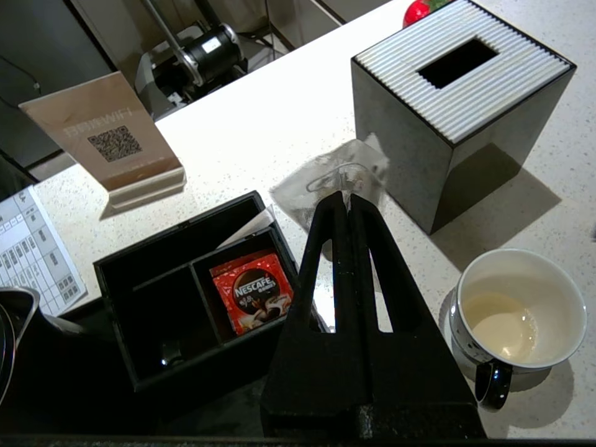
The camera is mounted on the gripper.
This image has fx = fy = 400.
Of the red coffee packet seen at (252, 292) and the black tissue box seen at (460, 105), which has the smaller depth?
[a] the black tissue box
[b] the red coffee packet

[a] the black tissue box

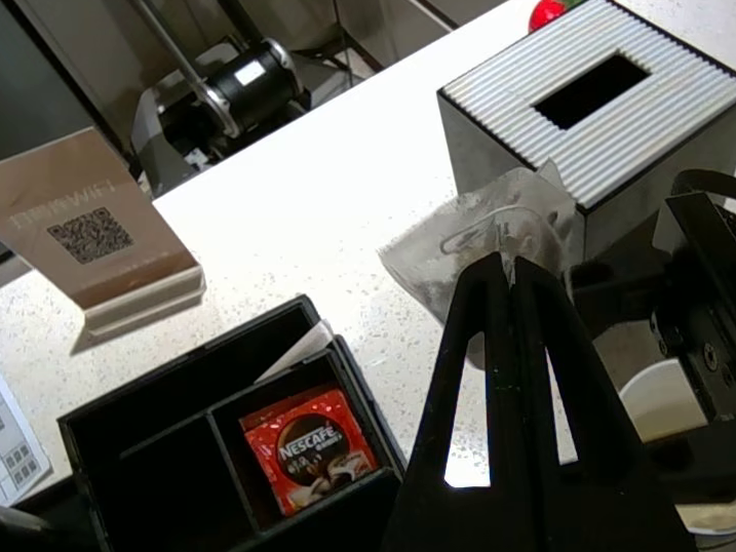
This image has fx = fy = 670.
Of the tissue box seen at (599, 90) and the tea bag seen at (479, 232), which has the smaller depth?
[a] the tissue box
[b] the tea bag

[b] the tea bag

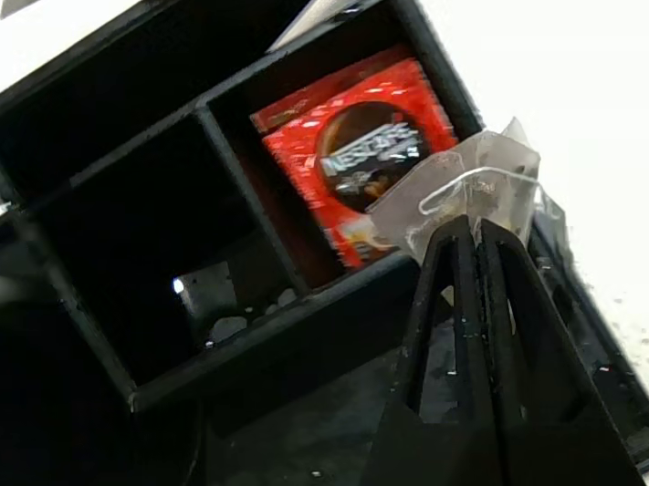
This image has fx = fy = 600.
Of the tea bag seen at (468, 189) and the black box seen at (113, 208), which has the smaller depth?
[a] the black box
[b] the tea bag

[b] the tea bag

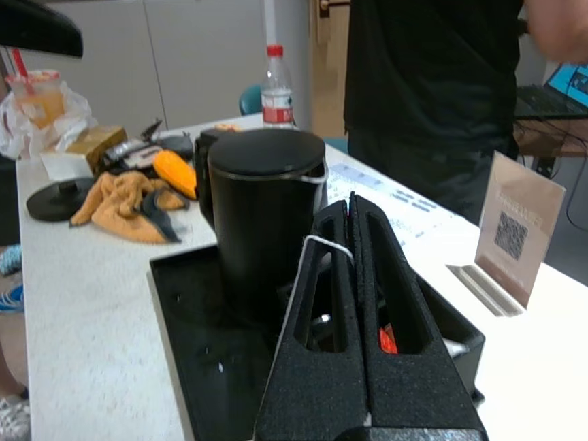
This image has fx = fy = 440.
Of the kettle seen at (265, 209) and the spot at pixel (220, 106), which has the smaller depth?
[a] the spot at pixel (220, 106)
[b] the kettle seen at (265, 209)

[b] the kettle seen at (265, 209)

